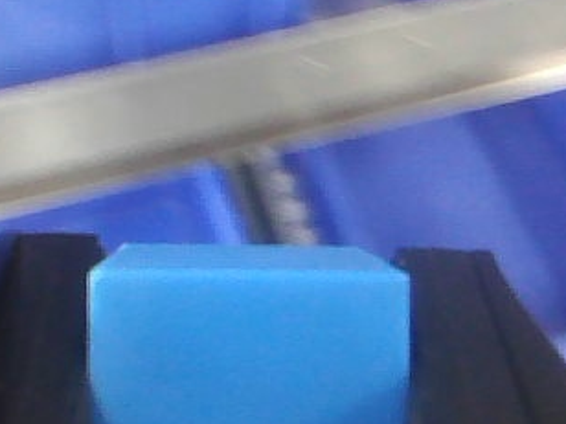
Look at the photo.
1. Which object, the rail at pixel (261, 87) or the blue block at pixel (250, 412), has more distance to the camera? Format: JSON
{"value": "rail"}
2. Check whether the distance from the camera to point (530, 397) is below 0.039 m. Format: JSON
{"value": false}
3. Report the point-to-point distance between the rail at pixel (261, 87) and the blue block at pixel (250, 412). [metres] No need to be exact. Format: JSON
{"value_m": 0.38}
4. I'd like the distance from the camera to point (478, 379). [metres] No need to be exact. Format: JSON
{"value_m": 0.09}
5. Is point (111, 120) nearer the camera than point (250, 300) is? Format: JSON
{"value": false}
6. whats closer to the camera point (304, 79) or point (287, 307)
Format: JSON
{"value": "point (287, 307)"}
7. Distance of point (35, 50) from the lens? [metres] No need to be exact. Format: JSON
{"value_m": 0.41}
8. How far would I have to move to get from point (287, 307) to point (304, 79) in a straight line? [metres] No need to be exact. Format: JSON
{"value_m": 0.40}
